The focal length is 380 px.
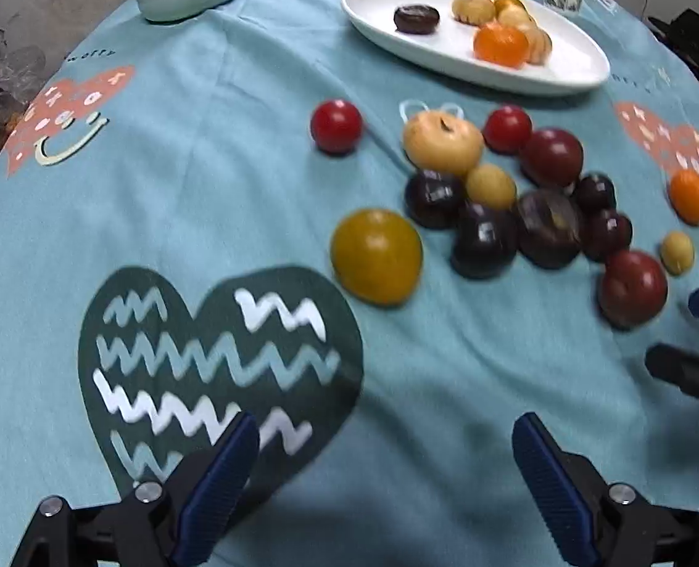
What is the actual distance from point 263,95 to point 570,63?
0.288 meters

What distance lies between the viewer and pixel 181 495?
71 mm

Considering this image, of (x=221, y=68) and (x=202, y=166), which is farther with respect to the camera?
(x=221, y=68)

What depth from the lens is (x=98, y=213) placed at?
19.1cm

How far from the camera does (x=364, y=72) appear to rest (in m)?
0.255

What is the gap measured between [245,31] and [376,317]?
297 mm

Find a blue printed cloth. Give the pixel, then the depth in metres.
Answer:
[198, 182], 0.200 metres

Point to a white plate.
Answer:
[569,67]

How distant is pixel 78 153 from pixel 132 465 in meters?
0.224

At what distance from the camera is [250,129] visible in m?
0.223

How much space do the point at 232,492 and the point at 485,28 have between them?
12.89 inches

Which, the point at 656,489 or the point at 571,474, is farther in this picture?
the point at 656,489

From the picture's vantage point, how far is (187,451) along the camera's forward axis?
0.134 m

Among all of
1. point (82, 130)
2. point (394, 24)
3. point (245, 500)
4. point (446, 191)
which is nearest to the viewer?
point (245, 500)

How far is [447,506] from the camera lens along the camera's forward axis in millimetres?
125

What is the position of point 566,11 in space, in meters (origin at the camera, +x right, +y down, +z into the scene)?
(0.290, -0.397, 0.367)

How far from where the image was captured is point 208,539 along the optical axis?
69 millimetres

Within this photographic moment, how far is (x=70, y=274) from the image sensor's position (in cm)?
17.3

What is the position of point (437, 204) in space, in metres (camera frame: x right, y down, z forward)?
(0.042, -0.039, 0.178)
